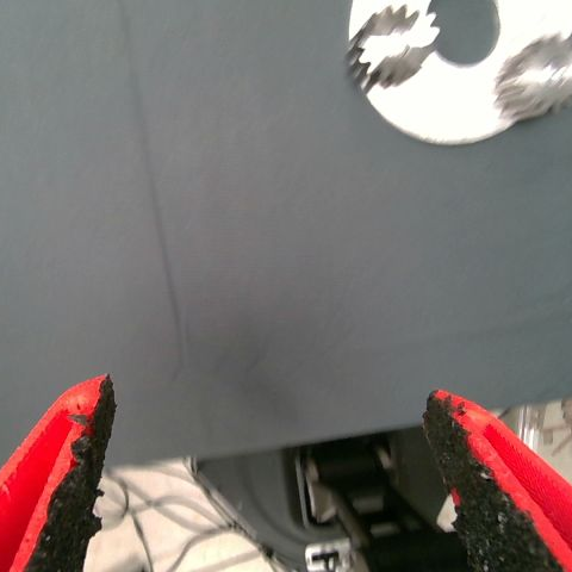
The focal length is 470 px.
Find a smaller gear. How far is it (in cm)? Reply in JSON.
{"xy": [541, 80], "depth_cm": 28.5}
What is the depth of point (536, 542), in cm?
6.3
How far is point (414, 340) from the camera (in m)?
0.333
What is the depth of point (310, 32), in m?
0.287
